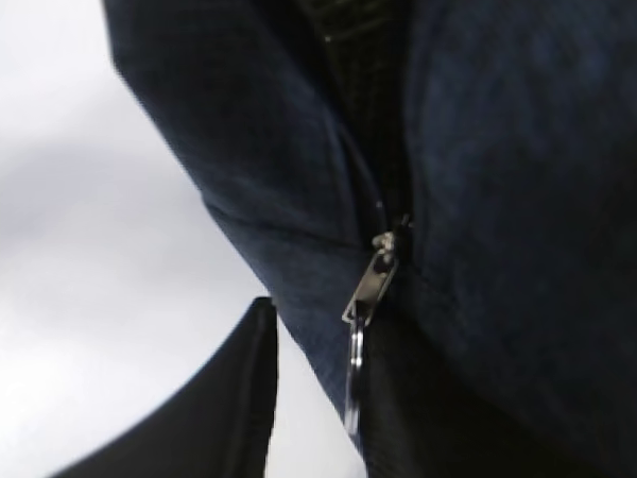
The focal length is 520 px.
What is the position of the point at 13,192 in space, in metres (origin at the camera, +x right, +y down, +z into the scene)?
(-0.144, -0.022, 0.248)

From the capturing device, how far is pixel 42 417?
18.0 centimetres

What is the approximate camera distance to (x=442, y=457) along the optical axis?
6.3 cm

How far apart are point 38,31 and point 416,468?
0.361 metres

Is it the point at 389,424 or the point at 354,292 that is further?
the point at 354,292

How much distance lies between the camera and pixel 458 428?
7.0 cm

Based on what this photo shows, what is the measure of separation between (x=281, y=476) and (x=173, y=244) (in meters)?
0.101

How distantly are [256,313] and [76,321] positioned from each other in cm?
12.4

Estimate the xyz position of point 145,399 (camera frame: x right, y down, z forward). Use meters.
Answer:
(-0.058, 0.054, 0.178)

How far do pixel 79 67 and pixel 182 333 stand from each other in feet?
0.629

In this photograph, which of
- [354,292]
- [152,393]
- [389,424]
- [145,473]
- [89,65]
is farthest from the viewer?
[89,65]

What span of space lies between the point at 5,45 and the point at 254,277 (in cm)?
25.2

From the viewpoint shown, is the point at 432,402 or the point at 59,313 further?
the point at 59,313

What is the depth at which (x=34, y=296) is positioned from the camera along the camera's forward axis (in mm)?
210

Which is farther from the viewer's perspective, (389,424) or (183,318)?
(183,318)

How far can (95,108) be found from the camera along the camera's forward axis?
274 mm

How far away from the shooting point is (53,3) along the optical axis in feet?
1.133

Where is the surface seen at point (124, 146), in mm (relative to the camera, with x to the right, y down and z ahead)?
(-94, -45, 254)

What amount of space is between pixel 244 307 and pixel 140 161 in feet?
0.325

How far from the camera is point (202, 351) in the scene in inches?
7.27

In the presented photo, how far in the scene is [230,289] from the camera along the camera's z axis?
19.7 cm

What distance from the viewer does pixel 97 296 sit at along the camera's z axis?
20.5 centimetres

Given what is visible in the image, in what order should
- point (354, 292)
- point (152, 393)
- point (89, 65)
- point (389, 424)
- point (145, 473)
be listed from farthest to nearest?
1. point (89, 65)
2. point (152, 393)
3. point (354, 292)
4. point (389, 424)
5. point (145, 473)
